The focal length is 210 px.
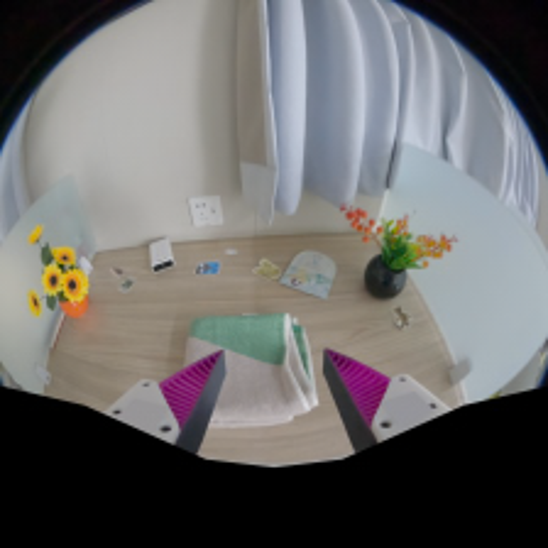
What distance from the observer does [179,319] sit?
0.41 m

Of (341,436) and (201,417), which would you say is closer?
(201,417)

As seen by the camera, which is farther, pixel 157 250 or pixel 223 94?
pixel 157 250

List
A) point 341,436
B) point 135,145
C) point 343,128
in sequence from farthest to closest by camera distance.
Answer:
point 135,145
point 343,128
point 341,436

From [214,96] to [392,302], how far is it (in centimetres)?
63.4

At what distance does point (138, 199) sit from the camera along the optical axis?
48.6cm

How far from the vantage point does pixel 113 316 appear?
0.40 m

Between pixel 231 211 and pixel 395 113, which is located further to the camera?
pixel 231 211

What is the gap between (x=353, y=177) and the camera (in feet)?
1.29

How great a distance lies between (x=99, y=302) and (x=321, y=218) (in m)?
0.68

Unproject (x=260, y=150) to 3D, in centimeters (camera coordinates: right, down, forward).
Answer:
(-2.4, -21.7, 33.4)

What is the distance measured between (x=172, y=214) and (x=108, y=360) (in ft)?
1.38

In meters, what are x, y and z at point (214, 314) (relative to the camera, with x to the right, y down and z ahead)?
(-0.124, 0.084, 0.423)

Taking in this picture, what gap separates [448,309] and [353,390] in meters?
0.43

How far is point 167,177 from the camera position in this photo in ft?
1.52

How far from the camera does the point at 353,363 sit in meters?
0.12

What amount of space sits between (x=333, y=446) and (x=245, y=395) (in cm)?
16.7

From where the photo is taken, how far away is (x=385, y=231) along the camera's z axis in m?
0.41

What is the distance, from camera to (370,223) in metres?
0.36

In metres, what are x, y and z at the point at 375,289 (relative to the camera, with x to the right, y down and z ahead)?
(0.222, 0.036, 0.434)

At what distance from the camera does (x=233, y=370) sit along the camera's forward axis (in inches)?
11.88

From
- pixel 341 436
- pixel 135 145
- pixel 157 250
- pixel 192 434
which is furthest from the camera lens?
pixel 157 250

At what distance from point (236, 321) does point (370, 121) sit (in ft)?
1.74
